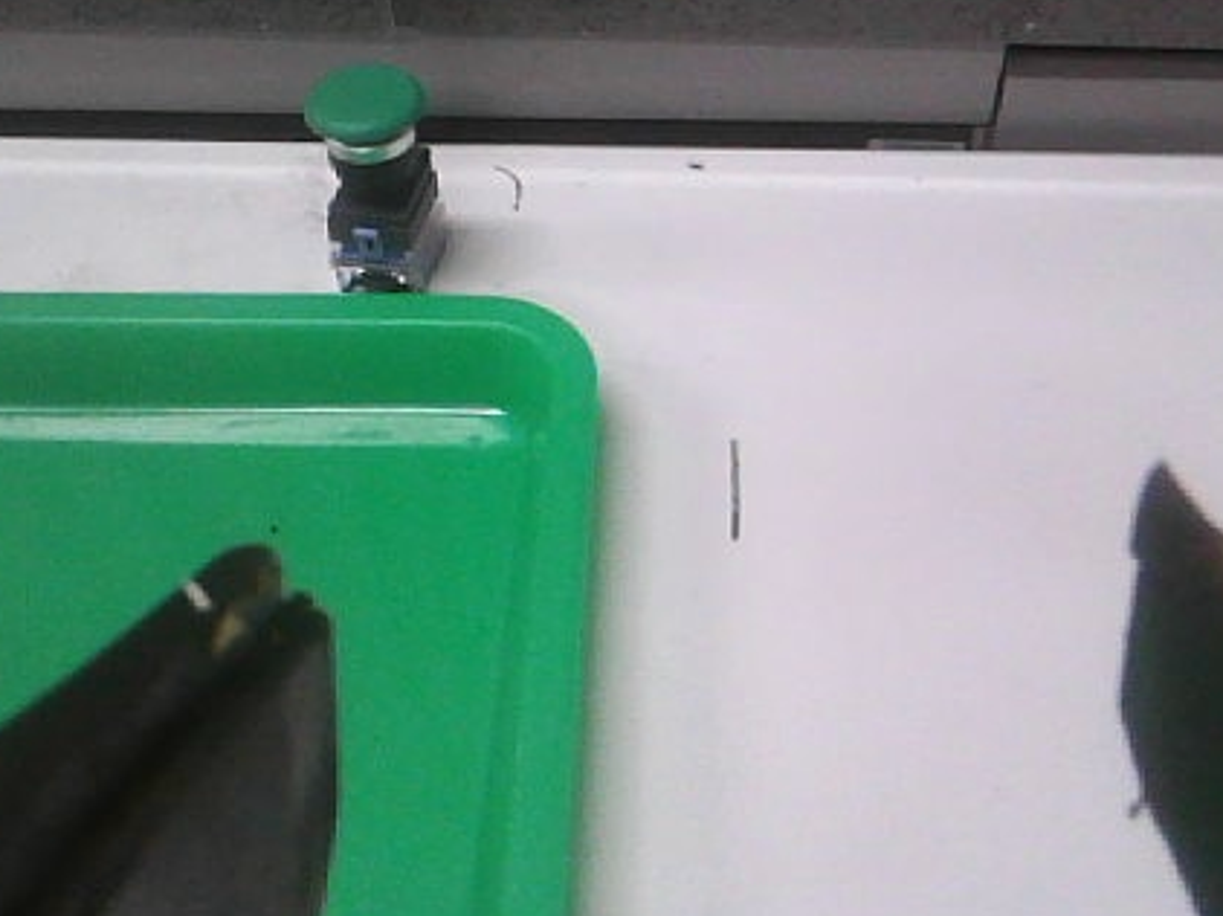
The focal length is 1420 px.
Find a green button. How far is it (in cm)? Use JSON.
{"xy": [360, 105], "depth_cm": 45.8}
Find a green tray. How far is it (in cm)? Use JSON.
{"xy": [7, 471], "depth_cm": 43.8}
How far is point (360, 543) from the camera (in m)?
0.42
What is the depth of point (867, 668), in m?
0.40
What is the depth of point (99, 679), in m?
0.09
